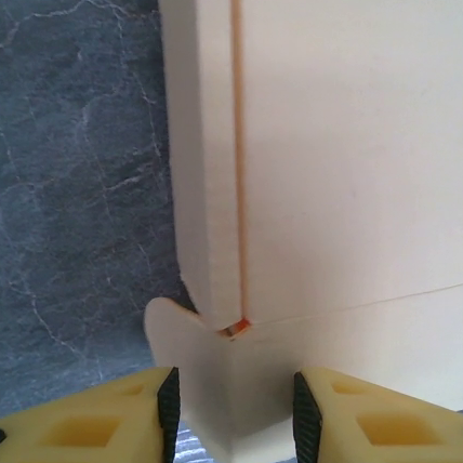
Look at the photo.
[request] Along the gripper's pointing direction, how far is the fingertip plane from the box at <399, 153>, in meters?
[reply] Estimated 0.018 m.
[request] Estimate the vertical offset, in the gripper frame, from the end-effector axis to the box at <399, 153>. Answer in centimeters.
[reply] It's 4.8 cm up in the gripper's frame.
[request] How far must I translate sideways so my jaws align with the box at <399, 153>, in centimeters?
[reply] Probably 3.4 cm right.
